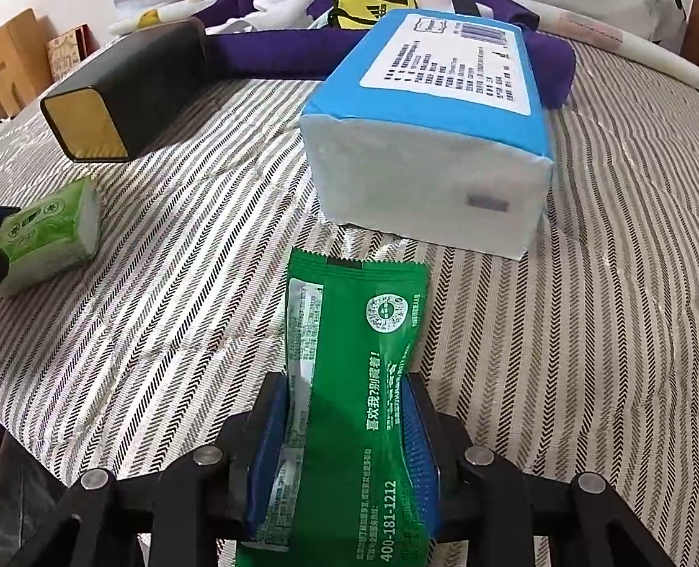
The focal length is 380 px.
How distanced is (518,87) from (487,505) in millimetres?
143

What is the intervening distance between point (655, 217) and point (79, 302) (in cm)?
31.4

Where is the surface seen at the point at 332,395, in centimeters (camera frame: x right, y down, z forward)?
(-0.6, 3.6, 12.0)

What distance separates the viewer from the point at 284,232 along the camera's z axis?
169 millimetres

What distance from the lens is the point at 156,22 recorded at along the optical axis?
42.8 cm

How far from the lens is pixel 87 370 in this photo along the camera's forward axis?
5.29 inches

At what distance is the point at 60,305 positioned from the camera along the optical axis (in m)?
0.155

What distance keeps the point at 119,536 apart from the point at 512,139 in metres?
0.148

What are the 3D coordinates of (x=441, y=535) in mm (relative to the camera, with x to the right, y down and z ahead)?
(18, 50, 62)

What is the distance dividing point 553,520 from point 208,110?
295 mm

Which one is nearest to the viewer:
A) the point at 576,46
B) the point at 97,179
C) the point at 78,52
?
the point at 97,179

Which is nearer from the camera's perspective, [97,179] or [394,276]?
[394,276]

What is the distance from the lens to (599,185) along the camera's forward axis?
180mm

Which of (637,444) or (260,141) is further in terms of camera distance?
(260,141)

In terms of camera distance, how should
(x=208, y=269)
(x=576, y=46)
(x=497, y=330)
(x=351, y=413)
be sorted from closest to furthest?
(x=351, y=413)
(x=497, y=330)
(x=208, y=269)
(x=576, y=46)

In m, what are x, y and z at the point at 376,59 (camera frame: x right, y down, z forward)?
(0.012, -0.096, 0.143)

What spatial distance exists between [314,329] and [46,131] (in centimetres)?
38.8

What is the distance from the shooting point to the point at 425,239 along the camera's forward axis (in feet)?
0.511

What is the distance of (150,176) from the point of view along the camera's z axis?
0.673 ft

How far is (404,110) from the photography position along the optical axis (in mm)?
117

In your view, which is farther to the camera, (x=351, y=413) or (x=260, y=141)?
(x=260, y=141)

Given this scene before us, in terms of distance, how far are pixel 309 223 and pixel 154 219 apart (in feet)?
0.284

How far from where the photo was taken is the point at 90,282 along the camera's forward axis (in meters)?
0.162
